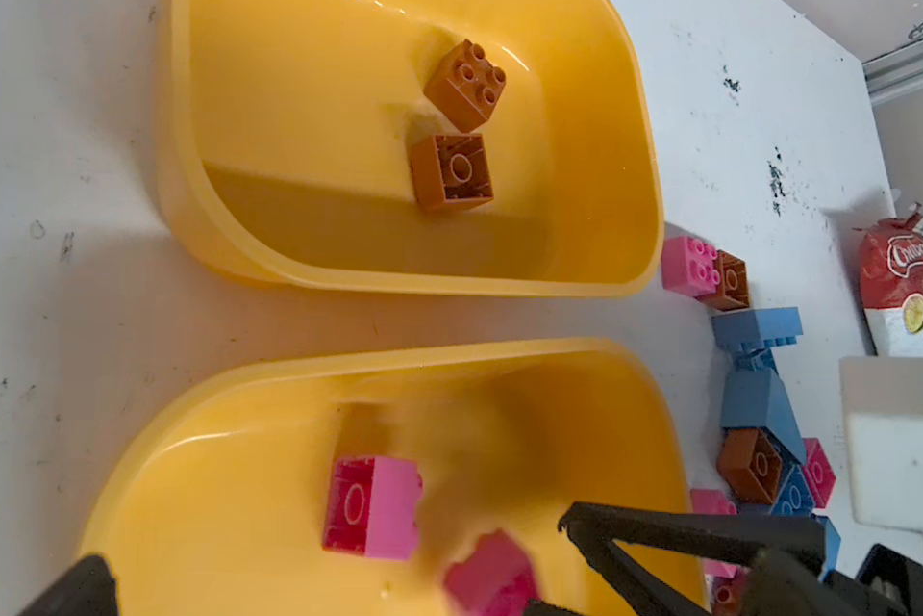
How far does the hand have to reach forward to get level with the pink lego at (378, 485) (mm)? 104 mm
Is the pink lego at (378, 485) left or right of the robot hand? left
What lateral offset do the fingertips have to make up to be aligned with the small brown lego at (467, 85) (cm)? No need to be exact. right: 2 cm
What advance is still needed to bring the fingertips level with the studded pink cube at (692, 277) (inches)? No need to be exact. 12 in
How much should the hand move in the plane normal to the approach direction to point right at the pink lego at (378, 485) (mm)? left: 18 mm / down: 97 mm
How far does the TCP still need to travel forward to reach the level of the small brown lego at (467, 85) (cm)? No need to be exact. 26 cm
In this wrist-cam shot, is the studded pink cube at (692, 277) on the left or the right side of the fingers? right
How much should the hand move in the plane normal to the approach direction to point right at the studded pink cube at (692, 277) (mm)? right: 172 mm / down: 136 mm
